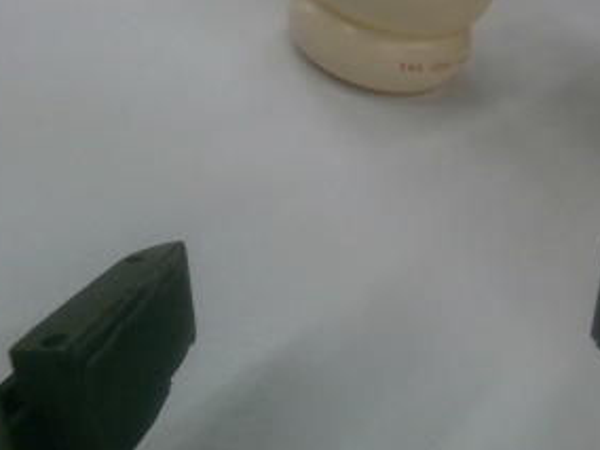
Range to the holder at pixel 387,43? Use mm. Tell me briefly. In camera coordinates, the holder at pixel 387,43 has a depth of 215 millimeters.
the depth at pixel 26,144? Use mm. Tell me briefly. Looking through the camera, pixel 26,144 is about 182 millimeters away.
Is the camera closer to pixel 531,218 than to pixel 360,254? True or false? False.
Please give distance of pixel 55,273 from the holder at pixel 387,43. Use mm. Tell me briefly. The distance separating pixel 55,273 and the holder at pixel 387,43 is roughly 168 millimeters.
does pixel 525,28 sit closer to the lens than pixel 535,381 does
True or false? False.
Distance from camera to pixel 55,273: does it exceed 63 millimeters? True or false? True.
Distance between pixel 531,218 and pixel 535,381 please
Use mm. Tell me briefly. From pixel 531,218 to pixel 535,381 it is 79 millimeters.
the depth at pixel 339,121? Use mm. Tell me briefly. The z-distance from the camera to pixel 339,121 is 221 millimeters.
